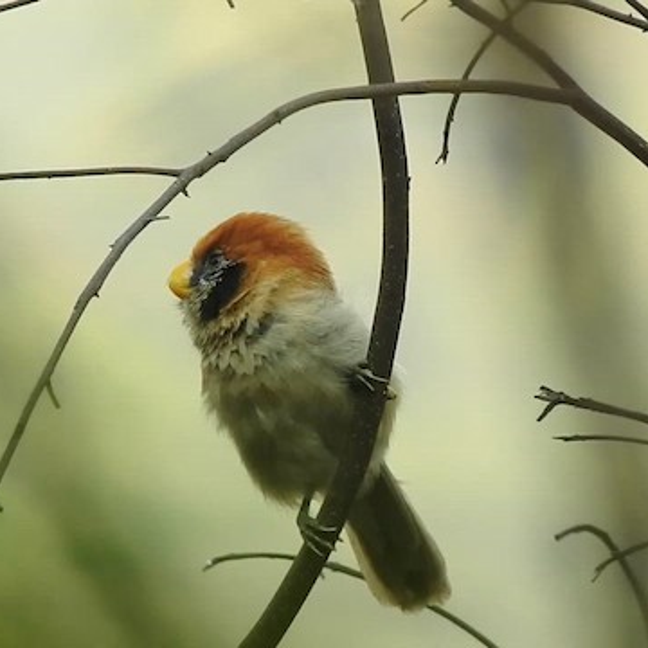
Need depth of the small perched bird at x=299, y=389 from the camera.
81.8 centimeters
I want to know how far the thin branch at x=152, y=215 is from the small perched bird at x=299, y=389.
19.3 centimeters
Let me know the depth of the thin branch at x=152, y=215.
64.4 centimeters
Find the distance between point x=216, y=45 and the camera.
92.4 centimeters
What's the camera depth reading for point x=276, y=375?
82.5 centimeters
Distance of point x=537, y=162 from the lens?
92.7 centimeters
